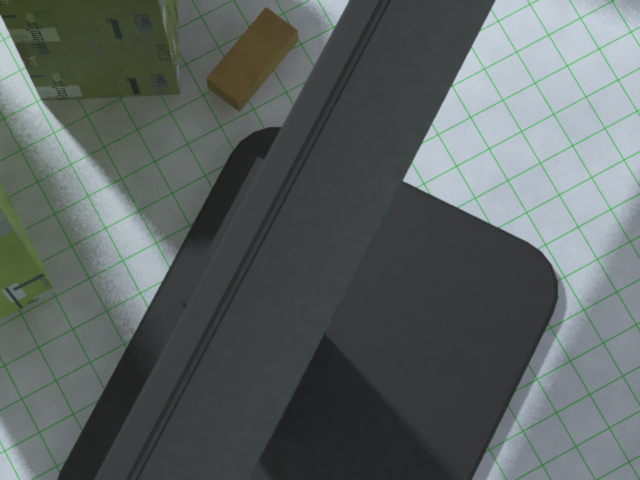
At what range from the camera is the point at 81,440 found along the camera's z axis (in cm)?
92.1

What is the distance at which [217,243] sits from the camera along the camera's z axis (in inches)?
26.15

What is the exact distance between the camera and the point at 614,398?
3.065 ft

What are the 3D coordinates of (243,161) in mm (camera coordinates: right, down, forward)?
(-36, -37, 950)

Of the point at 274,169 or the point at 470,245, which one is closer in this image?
the point at 274,169

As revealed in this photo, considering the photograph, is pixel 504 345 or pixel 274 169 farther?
pixel 504 345

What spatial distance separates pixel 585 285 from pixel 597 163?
0.197 feet

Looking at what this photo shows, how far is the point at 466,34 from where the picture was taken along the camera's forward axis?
30.72 inches

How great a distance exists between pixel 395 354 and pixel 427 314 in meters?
0.024

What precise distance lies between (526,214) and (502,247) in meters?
0.024

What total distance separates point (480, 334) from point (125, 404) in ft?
0.549

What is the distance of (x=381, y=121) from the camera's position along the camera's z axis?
2.097 feet

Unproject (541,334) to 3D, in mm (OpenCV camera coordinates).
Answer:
(103, 44, 932)

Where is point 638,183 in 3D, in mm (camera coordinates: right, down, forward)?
(152, -27, 957)

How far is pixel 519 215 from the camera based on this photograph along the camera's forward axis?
0.954 m

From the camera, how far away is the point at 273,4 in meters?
0.978

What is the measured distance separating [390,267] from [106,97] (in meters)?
0.161

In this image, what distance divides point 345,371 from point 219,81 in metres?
0.151

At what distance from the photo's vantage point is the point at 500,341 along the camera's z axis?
930mm

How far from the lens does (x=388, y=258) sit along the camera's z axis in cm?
93.9
